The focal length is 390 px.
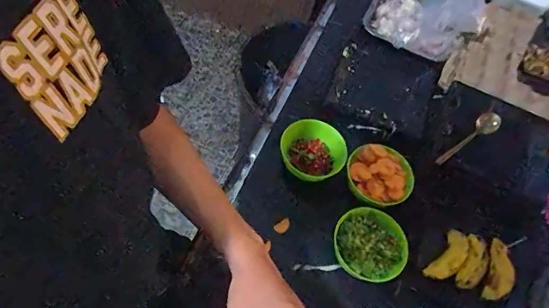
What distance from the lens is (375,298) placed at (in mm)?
596

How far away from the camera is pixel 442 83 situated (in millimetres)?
814

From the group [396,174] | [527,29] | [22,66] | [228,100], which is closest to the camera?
[22,66]

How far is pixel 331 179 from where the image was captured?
2.154 ft

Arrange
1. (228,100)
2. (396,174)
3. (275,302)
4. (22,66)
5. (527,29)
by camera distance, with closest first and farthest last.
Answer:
(22,66) < (275,302) < (396,174) < (228,100) < (527,29)

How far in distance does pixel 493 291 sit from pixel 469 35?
51.3 cm

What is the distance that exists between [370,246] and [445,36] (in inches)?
20.83

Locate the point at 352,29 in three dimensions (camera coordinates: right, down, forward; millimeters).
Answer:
(178, -285, 903)

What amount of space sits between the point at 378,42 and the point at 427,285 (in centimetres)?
52.3

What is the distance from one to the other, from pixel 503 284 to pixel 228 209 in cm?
45.3

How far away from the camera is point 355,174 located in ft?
2.12

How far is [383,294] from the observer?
598mm

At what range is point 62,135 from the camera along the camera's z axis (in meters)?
0.25

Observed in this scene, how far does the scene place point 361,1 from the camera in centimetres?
94.6

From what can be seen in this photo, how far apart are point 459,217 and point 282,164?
330 mm

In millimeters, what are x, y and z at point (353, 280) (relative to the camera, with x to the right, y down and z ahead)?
(121, 194, 604)

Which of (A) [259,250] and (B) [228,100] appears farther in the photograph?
(B) [228,100]

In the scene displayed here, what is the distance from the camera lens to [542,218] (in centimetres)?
70.7

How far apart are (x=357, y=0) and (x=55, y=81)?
85.6 centimetres

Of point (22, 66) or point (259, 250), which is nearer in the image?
point (22, 66)

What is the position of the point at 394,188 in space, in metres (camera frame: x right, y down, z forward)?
(0.192, 0.055, 0.630)

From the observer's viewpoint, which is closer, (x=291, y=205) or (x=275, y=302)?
(x=275, y=302)

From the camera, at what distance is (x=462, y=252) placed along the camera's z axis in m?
0.62
